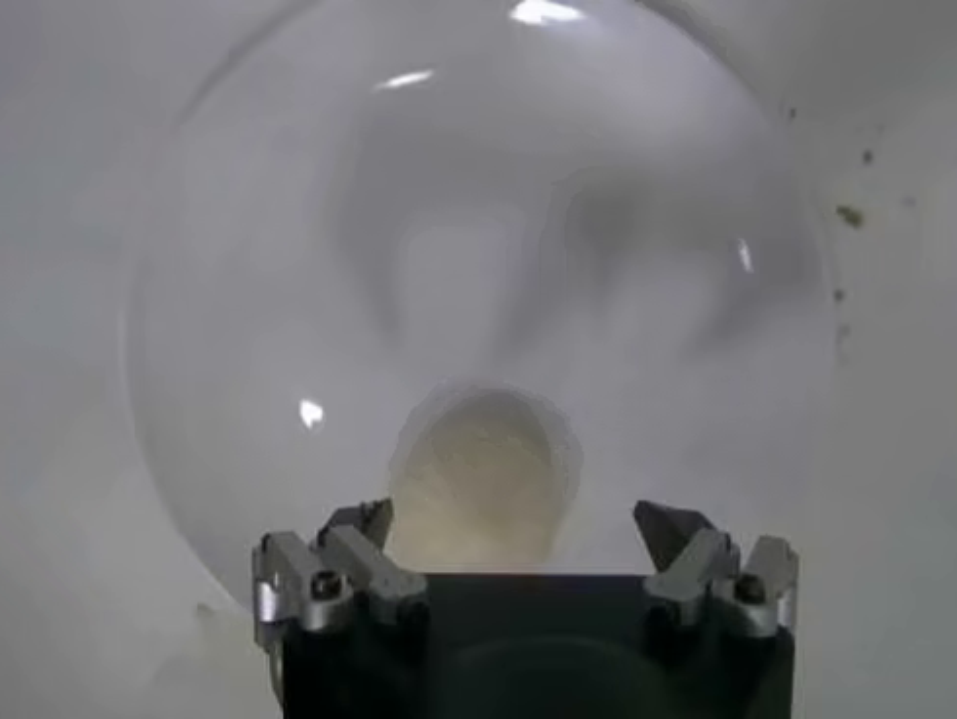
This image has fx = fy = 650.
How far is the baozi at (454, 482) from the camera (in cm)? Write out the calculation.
True span ≈ 8.4 cm
Edge pixels: (391, 482), (565, 482)
Span in the image = 565 - 391 = 174 px
Depth = focal length * true span / span in the image = 650 * 8.4 / 174 = 31.4 cm
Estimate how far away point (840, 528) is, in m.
0.340
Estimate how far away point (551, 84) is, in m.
0.291
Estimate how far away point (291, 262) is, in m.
0.293
